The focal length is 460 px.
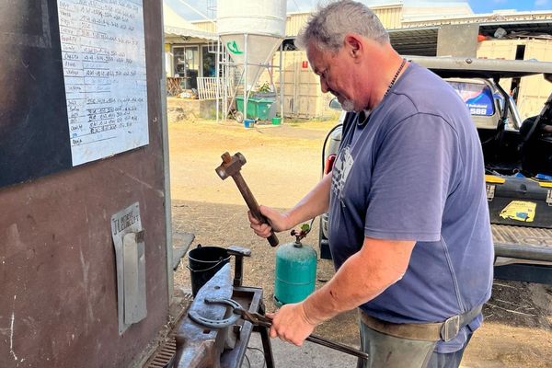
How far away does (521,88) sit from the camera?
507 inches

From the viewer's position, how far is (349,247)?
167cm

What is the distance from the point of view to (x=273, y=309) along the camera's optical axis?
12.1ft

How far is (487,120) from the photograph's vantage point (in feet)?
16.0

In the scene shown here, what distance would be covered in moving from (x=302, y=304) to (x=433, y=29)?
14081mm

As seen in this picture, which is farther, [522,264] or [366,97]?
[522,264]

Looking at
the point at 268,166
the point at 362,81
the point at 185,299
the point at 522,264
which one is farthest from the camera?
the point at 268,166

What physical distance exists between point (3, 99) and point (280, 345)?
100 inches

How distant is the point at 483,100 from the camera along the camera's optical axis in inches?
186

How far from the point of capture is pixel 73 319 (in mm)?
1629

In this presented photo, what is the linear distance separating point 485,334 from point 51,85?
11.1 feet

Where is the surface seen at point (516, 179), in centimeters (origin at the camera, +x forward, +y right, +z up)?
(346, 182, 3)

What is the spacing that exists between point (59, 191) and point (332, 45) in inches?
38.8

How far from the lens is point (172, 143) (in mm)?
11625

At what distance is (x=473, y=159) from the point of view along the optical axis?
4.73 feet

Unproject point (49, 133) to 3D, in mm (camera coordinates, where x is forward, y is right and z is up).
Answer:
(1372, -679, 150)

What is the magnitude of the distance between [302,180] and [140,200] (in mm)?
5915

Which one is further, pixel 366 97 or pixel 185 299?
pixel 185 299

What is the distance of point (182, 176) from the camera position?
8.20m

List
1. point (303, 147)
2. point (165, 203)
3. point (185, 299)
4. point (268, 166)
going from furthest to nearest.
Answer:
point (303, 147) → point (268, 166) → point (185, 299) → point (165, 203)

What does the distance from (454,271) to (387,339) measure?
368 mm

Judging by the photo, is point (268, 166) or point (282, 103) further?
point (282, 103)

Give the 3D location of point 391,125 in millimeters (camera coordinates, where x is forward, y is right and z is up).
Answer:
(1367, 344, 174)
